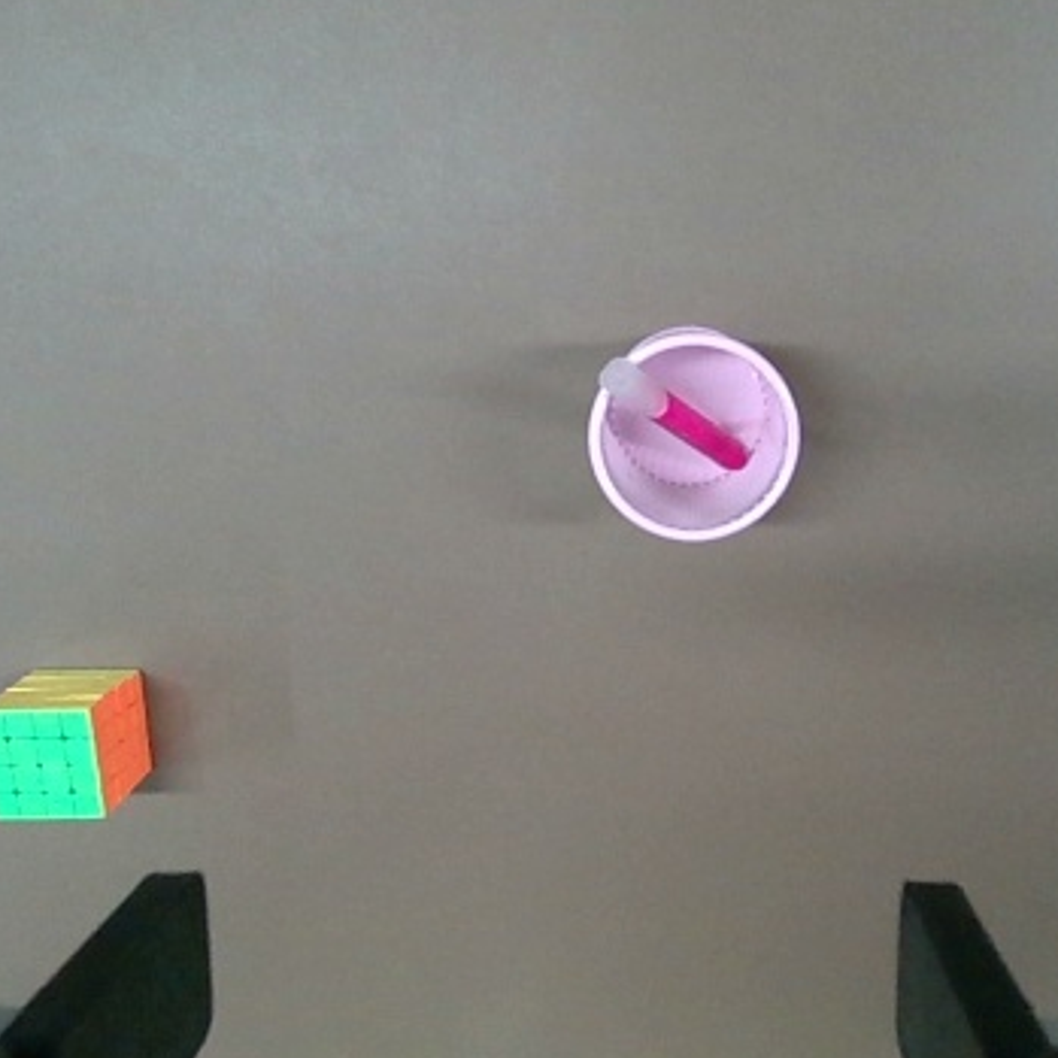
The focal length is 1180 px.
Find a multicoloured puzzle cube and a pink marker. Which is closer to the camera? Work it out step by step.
Multicoloured puzzle cube: at (62, 738), depth ~ 57.7 cm
Pink marker: at (635, 389), depth ~ 49.1 cm
Compare the depths: 49.1 < 57.7
Closer to the camera: pink marker
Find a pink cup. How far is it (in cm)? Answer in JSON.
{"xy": [750, 410], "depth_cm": 58.5}
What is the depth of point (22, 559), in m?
0.62
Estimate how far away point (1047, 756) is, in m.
0.63
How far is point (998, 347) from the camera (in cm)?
58.5
